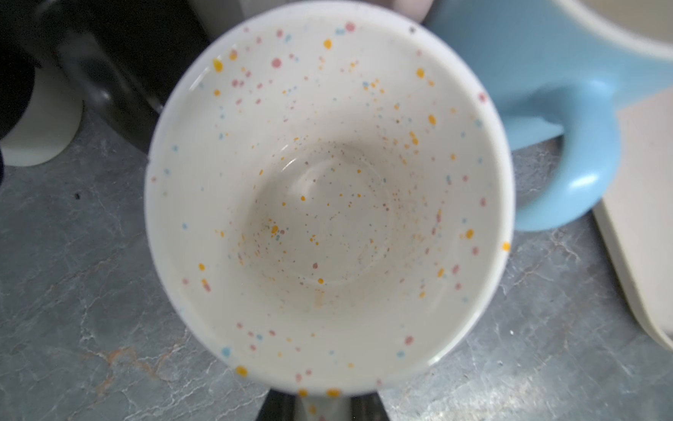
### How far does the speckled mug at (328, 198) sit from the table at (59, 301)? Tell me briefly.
172 mm

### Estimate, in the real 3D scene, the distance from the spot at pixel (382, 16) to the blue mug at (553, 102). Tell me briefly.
53 mm

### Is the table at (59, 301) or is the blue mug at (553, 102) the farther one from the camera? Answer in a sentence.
My answer is the table.

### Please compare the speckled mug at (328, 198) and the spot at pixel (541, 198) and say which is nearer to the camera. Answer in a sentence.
That would be the spot at pixel (541, 198).

